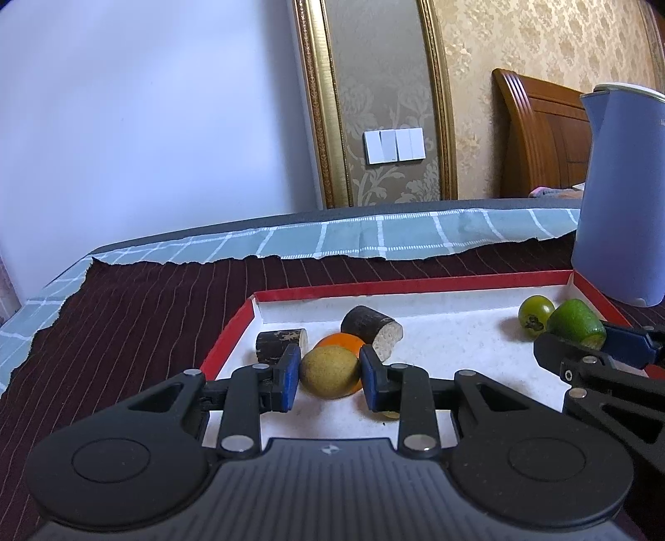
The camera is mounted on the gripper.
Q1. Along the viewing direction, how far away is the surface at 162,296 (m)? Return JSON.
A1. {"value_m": 0.368}

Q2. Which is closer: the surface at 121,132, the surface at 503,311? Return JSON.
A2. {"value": "surface at 503,311"}

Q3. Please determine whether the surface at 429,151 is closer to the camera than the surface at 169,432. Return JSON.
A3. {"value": false}

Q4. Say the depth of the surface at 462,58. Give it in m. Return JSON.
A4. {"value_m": 0.749}

